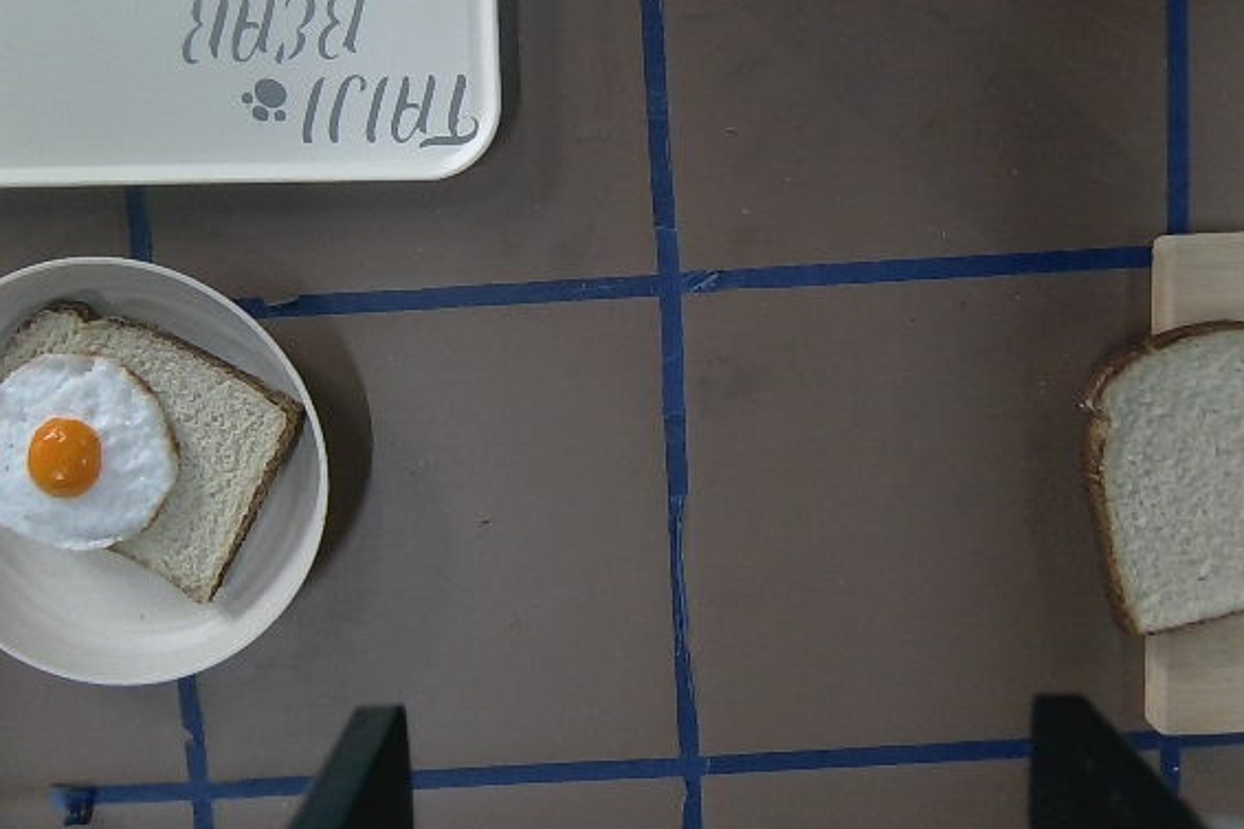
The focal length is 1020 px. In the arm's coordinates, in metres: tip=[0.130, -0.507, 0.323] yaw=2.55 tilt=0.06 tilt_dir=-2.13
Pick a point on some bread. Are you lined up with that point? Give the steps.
Bread: at (1207, 440)
Spot straight below the gripper: (667, 437)
Error right in the image ≈ 0.243 m
Error up in the image ≈ -0.003 m
Image right, in the arm's axes = (cos(yaw), sin(yaw)) = (cos(2.55), sin(2.55)) = (-0.830, 0.558)
Image up, in the arm's axes = (-sin(yaw), cos(yaw)) = (-0.558, -0.830)
Move = error right * image right + error up * image up = 0.243 * (-0.830, 0.558) + (-0.003) * (-0.558, -0.830) = (-0.200, 0.138) m
New position = tip + move = (0.130, -0.507) + (-0.200, 0.138) = (-0.070, -0.369) m
Length of the move = sqrt((-0.200)^2 + 0.138^2) = 0.243 m
Lined up (within 0.02 m)? 0.243 >= 0.02, so no
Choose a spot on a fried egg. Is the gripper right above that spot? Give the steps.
Fried egg: at (73, 458)
Spot straight below the gripper: (667, 437)
Error right in the image ≈ -0.263 m
Error up in the image ≈ 0.002 m
Image right, in the arm's axes = (cos(yaw), sin(yaw)) = (cos(2.55), sin(2.55)) = (-0.830, 0.558)
Image up, in the arm's axes = (-sin(yaw), cos(yaw)) = (-0.558, -0.830)
Move = error right * image right + error up * image up = -0.263 * (-0.830, 0.558) + 0.002 * (-0.558, -0.830) = (0.217, -0.148) m
New position = tip + move = (0.130, -0.507) + (0.217, -0.148) = (0.347, -0.655) m
Length of the move = sqrt(0.217^2 + (-0.148)^2) = 0.263 m
Lined up (within 0.02 m)? 0.263 >= 0.02, so no
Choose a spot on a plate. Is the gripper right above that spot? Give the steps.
Plate: at (84, 616)
Spot straight below the gripper: (667, 437)
Error right in the image ≈ -0.281 m
Error up in the image ≈ -0.079 m
Image right, in the arm's axes = (cos(yaw), sin(yaw)) = (cos(2.55), sin(2.55)) = (-0.830, 0.558)
Image up, in the arm's axes = (-sin(yaw), cos(yaw)) = (-0.558, -0.830)
Move = error right * image right + error up * image up = -0.281 * (-0.830, 0.558) + (-0.079) * (-0.558, -0.830) = (0.277, -0.091) m
New position = tip + move = (0.130, -0.507) + (0.277, -0.091) = (0.407, -0.598) m
Length of the move = sqrt(0.277^2 + (-0.091)^2) = 0.292 m
Lined up (within 0.02 m)? 0.292 >= 0.02, so no
